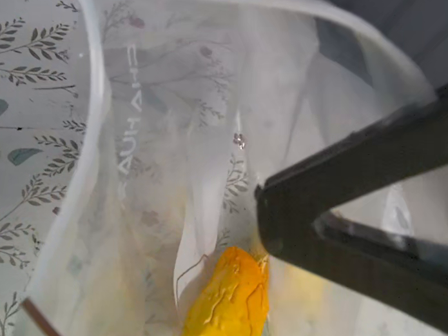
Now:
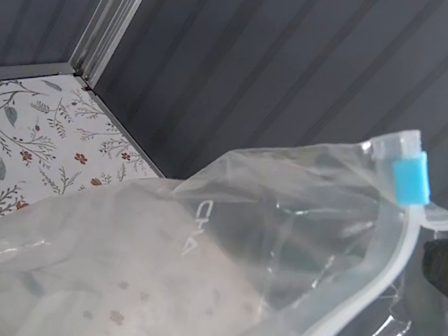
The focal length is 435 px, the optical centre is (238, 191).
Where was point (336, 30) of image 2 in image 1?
out of view
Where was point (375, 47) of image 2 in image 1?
out of view
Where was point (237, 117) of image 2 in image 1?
out of view
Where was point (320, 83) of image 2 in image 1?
out of view
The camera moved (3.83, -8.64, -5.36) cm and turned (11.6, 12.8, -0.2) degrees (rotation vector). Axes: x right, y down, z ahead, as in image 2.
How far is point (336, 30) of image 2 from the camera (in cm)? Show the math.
Same point in image 1: out of view, so can't triangulate
Depth ≈ 55.4 cm
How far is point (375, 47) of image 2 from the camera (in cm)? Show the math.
Same point in image 1: out of view, so can't triangulate
Depth ≈ 54.0 cm
